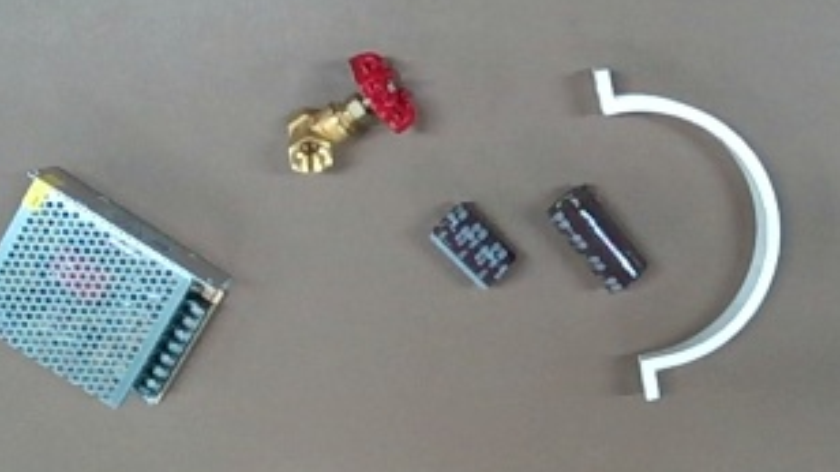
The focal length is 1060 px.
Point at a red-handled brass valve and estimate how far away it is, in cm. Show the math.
Position in the image: (317, 126)
Edges: (289, 137), (399, 84)
Span in the image = √((399 − 289)² + (137 − 84)²) = 122 px
Actual span ≈ 7.2 cm
Depth = focal length × actual span ÷ span in the image = 1060 × 7.2 ÷ 122 = 62.6 cm
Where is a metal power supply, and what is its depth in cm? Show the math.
Position in the image: (88, 290)
Edges: (3, 238), (187, 350)
Span in the image = √((187 − 3)² + (350 − 238)²) = 215 px
Actual span ≈ 12.6 cm
Depth = focal length × actual span ÷ span in the image = 1060 × 12.6 ÷ 215 = 62.1 cm
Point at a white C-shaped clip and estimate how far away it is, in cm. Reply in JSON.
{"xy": [615, 105], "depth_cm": 60.3}
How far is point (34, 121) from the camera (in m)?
0.645
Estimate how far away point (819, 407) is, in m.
0.652
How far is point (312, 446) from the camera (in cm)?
67.3
